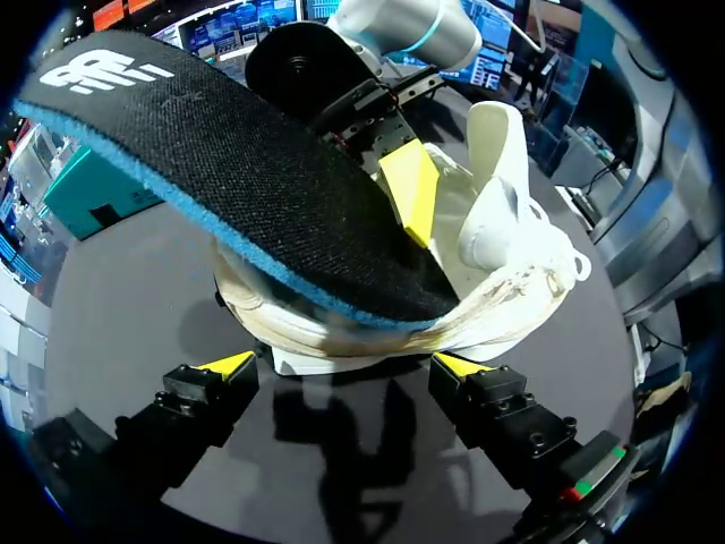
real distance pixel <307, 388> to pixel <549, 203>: 392 mm
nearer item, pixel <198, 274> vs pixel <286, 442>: Pixel <286, 442>
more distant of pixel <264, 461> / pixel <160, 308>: Pixel <160, 308>
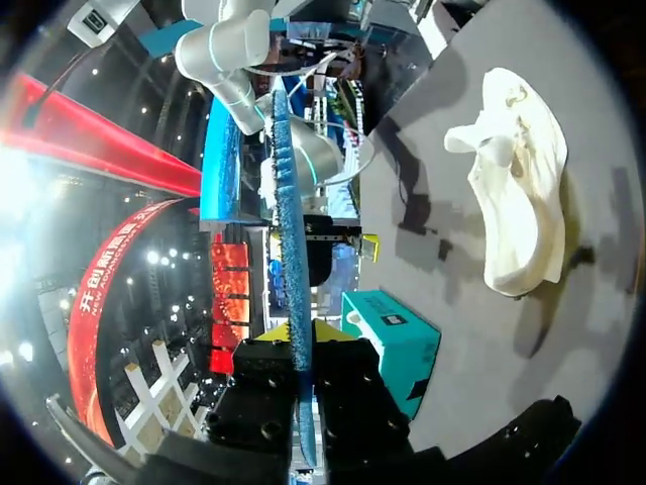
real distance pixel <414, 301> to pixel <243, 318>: 6487 mm
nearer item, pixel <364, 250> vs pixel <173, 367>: Pixel <364, 250>
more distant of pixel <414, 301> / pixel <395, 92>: Pixel <395, 92>
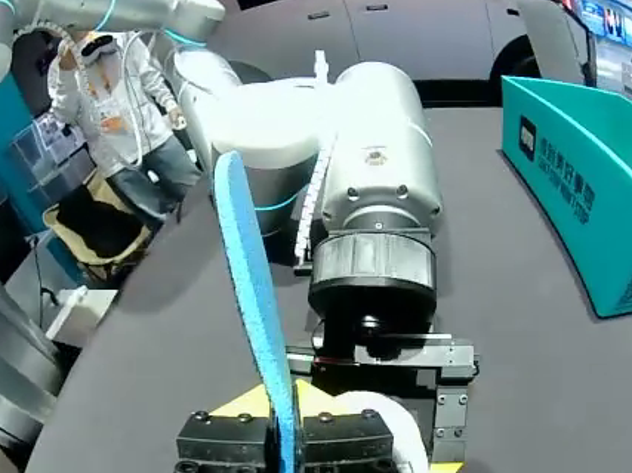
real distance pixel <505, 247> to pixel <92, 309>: 976 mm
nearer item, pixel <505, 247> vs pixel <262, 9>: Pixel <505, 247>
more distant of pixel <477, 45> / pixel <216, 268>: Pixel <477, 45>
